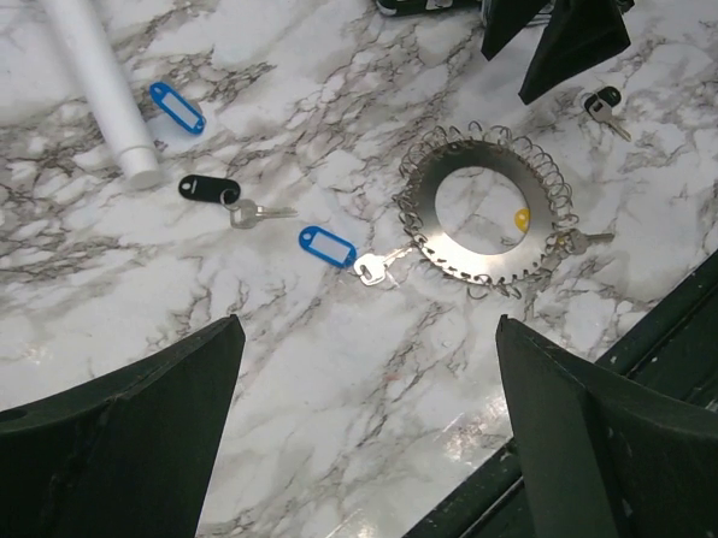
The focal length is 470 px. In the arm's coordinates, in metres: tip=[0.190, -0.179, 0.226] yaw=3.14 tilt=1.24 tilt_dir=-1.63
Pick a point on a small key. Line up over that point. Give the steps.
Small key: at (600, 111)
Where the gripper would land: (334, 398)
Gap right in the picture ≈ 0.257 m
Gap up in the picture ≈ 0.281 m
Picture right, in the arm's axes = (cos(yaw), sin(yaw)) = (cos(3.14), sin(3.14)) = (-1.000, 0.002)
Picture up, in the arm's axes = (-sin(yaw), cos(yaw)) = (-0.002, -1.000)
Move = gap right × picture right + gap up × picture up = 0.257 × (-1.000, 0.002) + 0.281 × (-0.002, -1.000) = (-0.258, -0.280) m
New position = tip + move = (0.190, -0.179) + (-0.258, -0.280) = (-0.068, -0.459) m
Length of the move = √((-0.258)² + (-0.280)²) = 0.381 m
Lined up before the move (within 0.02 m)? 0.381 ≥ 0.02, so no
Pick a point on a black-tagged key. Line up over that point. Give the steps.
Black-tagged key: at (207, 189)
Where the gripper would land: (334, 398)
Gap right in the picture ≈ -0.106 m
Gap up in the picture ≈ 0.158 m
Picture right, in the arm's axes = (cos(yaw), sin(yaw)) = (cos(3.14), sin(3.14)) = (-1.000, 0.002)
Picture up, in the arm's axes = (-sin(yaw), cos(yaw)) = (-0.002, -1.000)
Move = gap right × picture right + gap up × picture up = -0.106 × (-1.000, 0.002) + 0.158 × (-0.002, -1.000) = (0.106, -0.158) m
New position = tip + move = (0.190, -0.179) + (0.106, -0.158) = (0.296, -0.337) m
Length of the move = √(0.106² + (-0.158)²) = 0.190 m
Lined up before the move (within 0.02 m)? 0.190 ≥ 0.02, so no
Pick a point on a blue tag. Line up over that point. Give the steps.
Blue tag: at (164, 95)
Where the gripper would land: (334, 398)
Gap right in the picture ≈ -0.144 m
Gap up in the picture ≈ 0.227 m
Picture right, in the arm's axes = (cos(yaw), sin(yaw)) = (cos(3.14), sin(3.14)) = (-1.000, 0.002)
Picture up, in the arm's axes = (-sin(yaw), cos(yaw)) = (-0.002, -1.000)
Move = gap right × picture right + gap up × picture up = -0.144 × (-1.000, 0.002) + 0.227 × (-0.002, -1.000) = (0.144, -0.227) m
New position = tip + move = (0.190, -0.179) + (0.144, -0.227) = (0.334, -0.406) m
Length of the move = √(0.144² + (-0.227)²) = 0.269 m
Lined up before the move (within 0.02 m)? 0.269 ≥ 0.02, so no
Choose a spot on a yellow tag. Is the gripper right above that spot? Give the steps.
Yellow tag: at (523, 216)
Where the gripper would land: (334, 398)
Gap right in the picture ≈ 0.162 m
Gap up in the picture ≈ 0.159 m
Picture right, in the arm's axes = (cos(yaw), sin(yaw)) = (cos(3.14), sin(3.14)) = (-1.000, 0.002)
Picture up, in the arm's axes = (-sin(yaw), cos(yaw)) = (-0.002, -1.000)
Move = gap right × picture right + gap up × picture up = 0.162 × (-1.000, 0.002) + 0.159 × (-0.002, -1.000) = (-0.162, -0.159) m
New position = tip + move = (0.190, -0.179) + (-0.162, -0.159) = (0.028, -0.338) m
Length of the move = √((-0.162)² + (-0.159)²) = 0.227 m
Lined up (within 0.02 m)? 0.227 ≥ 0.02, so no
